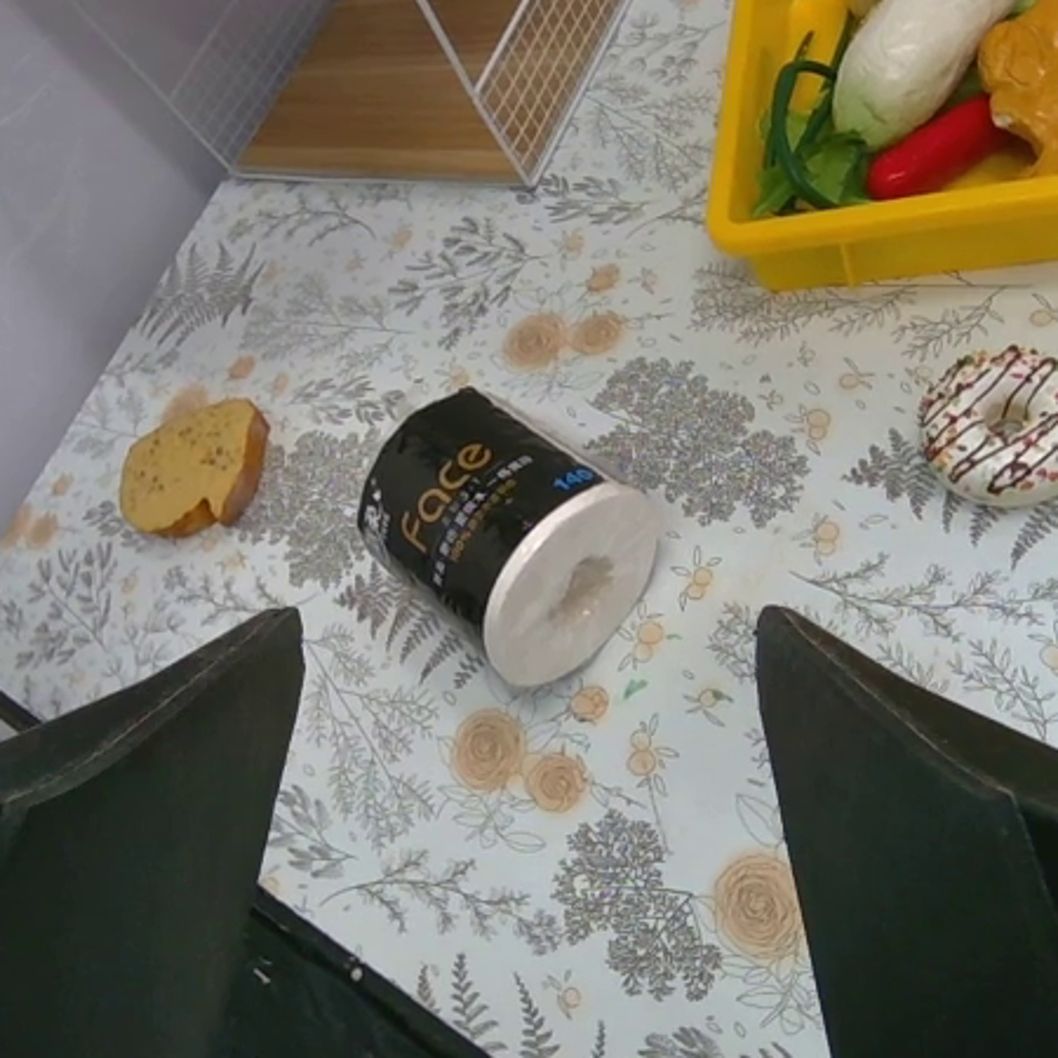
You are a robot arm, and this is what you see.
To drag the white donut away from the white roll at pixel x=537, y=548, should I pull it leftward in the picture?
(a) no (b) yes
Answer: (a)
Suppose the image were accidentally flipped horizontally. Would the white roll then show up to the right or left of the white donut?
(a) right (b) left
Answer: (a)
